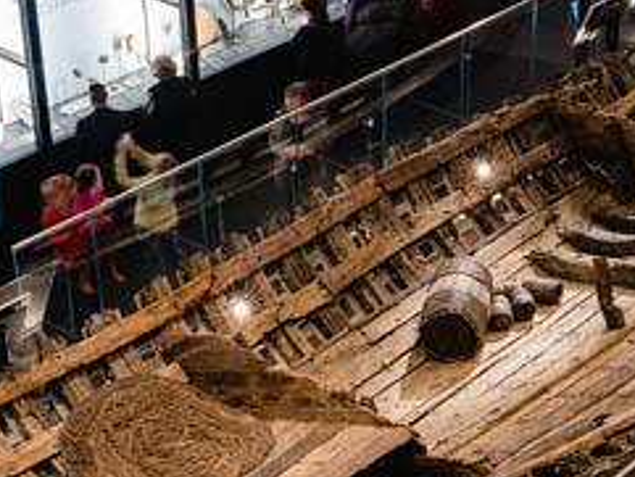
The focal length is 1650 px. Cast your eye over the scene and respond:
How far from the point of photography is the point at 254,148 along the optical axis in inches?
429

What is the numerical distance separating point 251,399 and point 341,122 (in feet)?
12.3

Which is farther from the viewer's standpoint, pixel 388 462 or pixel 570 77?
pixel 570 77

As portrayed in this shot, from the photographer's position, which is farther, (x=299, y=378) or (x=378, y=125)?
(x=378, y=125)

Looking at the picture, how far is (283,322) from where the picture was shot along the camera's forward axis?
30.5ft

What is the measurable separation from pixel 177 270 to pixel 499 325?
191 cm

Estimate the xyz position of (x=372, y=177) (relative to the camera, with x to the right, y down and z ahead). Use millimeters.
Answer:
(341, -373, 10159)

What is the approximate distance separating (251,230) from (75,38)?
2.73 metres

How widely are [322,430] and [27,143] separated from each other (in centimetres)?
506

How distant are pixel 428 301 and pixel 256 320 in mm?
998

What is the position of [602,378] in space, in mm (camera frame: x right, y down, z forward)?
(1583, 778, 9143)

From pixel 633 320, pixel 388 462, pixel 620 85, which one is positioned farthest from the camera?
pixel 620 85

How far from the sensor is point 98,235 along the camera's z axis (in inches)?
398

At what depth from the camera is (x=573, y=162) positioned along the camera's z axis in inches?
441

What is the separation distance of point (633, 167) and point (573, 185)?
0.43m

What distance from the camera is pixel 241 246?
31.4 ft

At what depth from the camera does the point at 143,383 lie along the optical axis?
8.11m

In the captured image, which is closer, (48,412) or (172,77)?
(48,412)

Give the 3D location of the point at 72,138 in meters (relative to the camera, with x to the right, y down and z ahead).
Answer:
(-1.81, -0.74, 12.37)

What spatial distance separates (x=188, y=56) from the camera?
1313cm

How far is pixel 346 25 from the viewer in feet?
43.9

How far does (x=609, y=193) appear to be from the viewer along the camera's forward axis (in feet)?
36.2

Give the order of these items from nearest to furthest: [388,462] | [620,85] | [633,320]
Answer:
[388,462]
[633,320]
[620,85]
